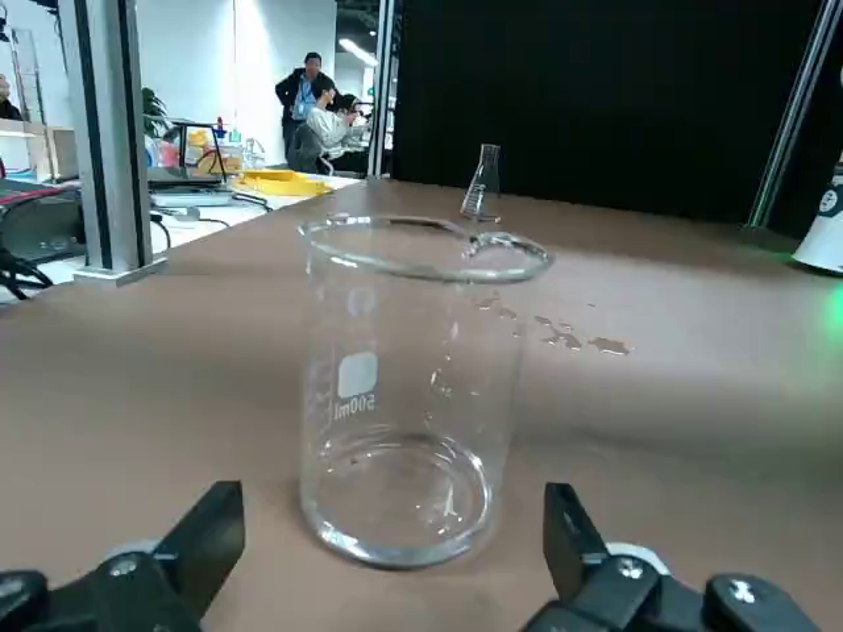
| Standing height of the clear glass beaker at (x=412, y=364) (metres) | 0.114 |
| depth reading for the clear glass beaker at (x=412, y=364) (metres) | 0.191 |
